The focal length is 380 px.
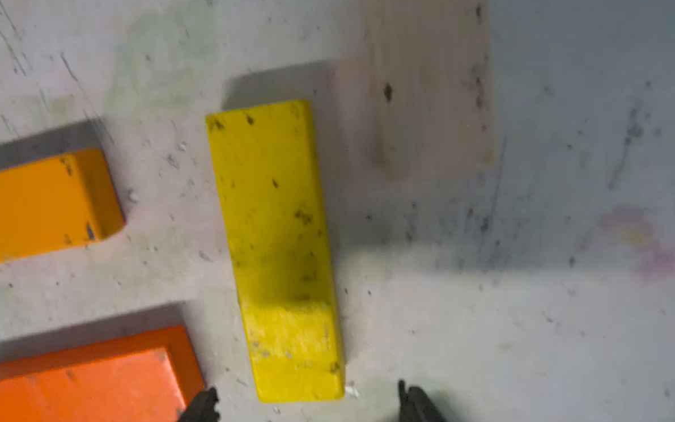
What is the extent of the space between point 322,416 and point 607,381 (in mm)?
96

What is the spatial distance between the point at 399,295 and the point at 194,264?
72 millimetres

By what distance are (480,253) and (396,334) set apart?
0.125 ft

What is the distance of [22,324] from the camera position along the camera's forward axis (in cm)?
14.5

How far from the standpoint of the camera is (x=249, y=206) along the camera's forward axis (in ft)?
0.368

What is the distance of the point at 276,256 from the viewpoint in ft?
0.380

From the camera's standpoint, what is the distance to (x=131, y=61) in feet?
0.377

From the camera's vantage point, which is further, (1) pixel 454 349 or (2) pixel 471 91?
(1) pixel 454 349

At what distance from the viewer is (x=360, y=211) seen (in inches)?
4.96

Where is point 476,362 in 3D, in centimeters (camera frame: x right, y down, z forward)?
(4.6, 4.7, 13.8)

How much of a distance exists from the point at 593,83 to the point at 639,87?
0.038ft

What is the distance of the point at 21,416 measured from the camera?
0.454ft

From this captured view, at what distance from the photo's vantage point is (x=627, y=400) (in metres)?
0.139

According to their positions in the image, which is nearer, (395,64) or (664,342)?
(395,64)

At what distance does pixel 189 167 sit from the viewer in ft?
0.406

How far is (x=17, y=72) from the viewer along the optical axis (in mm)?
117

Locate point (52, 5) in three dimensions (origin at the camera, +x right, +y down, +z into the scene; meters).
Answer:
(-0.092, -0.061, 0.111)

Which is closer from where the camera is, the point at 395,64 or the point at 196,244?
the point at 395,64

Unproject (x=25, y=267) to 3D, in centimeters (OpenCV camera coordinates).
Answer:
(-12.1, 2.1, 13.8)

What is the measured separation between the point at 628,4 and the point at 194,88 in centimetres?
12.3

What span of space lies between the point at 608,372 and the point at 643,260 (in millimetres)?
37
